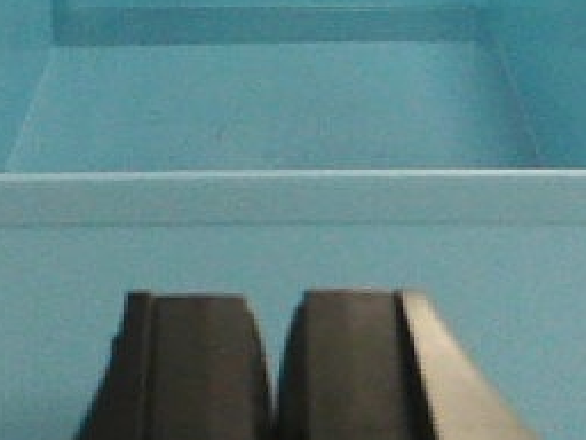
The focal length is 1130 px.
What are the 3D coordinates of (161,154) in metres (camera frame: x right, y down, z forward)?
(-0.056, -0.028, 0.481)

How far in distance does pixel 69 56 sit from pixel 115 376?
469 mm

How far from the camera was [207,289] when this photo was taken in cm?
30.7

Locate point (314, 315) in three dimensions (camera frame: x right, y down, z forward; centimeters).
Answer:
(0.2, 0.9, 10.7)

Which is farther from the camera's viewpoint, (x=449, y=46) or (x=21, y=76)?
(x=449, y=46)

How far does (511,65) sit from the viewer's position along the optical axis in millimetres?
526

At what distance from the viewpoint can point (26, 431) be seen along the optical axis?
0.343 m

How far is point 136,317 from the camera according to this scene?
4.16 inches

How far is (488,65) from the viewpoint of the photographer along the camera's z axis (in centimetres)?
53.6

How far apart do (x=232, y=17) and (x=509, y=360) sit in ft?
0.994

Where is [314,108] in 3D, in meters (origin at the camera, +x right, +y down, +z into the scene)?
(0.010, -0.050, 0.509)

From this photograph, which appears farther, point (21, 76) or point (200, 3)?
point (200, 3)

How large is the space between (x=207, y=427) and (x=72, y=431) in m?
0.262

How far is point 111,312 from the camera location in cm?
31.2

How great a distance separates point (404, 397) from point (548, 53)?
387 mm

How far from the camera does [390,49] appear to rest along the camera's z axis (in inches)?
21.71

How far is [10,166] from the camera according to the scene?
0.474 metres

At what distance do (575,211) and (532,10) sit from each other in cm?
22.0

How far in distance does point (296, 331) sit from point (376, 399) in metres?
0.014

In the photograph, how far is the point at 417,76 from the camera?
1.738ft
